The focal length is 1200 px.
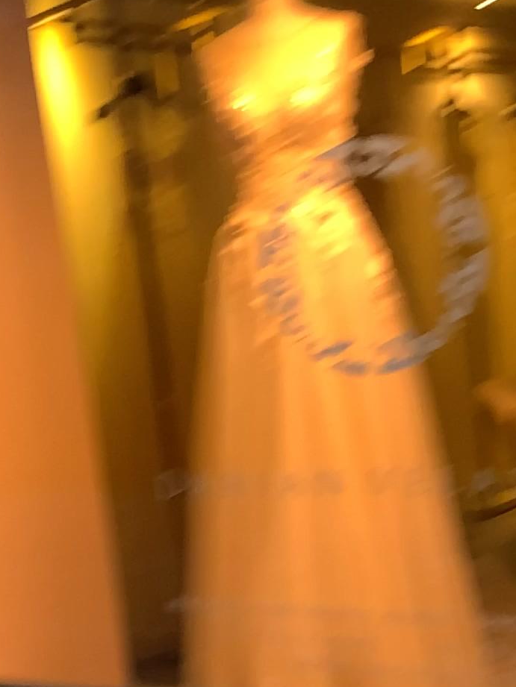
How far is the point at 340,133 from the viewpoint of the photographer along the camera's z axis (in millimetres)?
2717

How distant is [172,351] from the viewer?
378 centimetres

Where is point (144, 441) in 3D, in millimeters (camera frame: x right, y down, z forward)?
(-352, 304, 3690)

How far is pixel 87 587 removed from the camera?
120 inches

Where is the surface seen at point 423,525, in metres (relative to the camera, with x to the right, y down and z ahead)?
(0.37, 0.41, 2.68)

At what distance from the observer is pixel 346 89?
108 inches

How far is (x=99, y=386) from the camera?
3.61 meters

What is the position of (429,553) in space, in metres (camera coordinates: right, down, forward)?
(0.38, 0.47, 2.66)

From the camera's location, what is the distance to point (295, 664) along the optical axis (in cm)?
193

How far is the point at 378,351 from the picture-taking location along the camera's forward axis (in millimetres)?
2691

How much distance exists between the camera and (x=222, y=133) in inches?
107

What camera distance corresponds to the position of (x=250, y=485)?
2689mm
